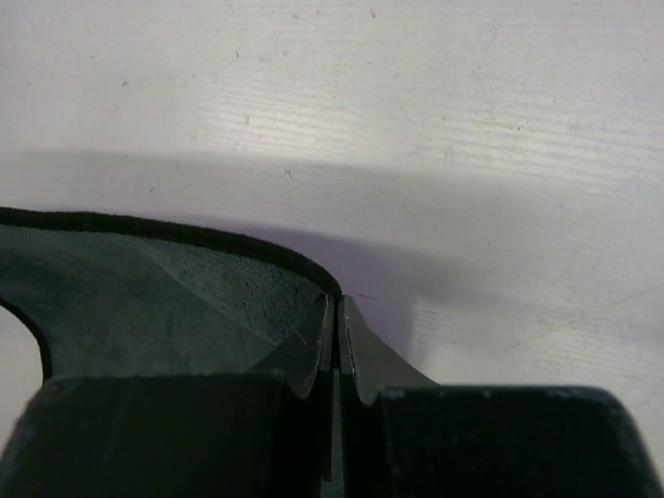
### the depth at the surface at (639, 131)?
Depth: 17 centimeters.

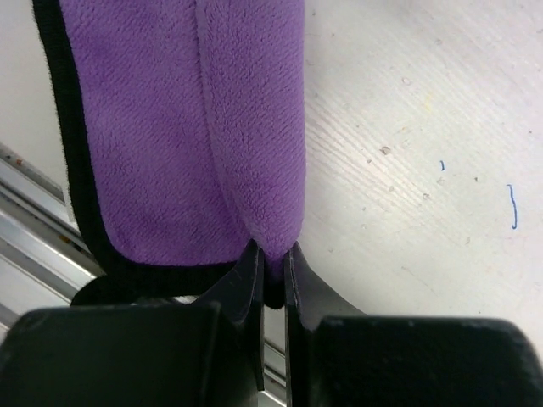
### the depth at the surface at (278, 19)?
Depth: 12 centimeters.

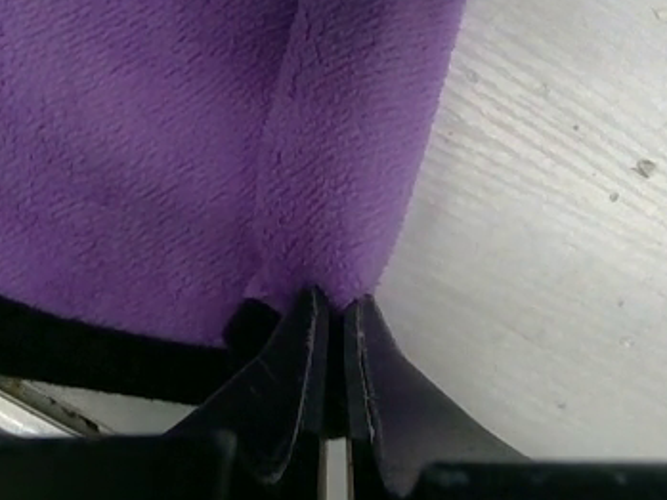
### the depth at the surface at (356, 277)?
Depth: 15 centimeters.

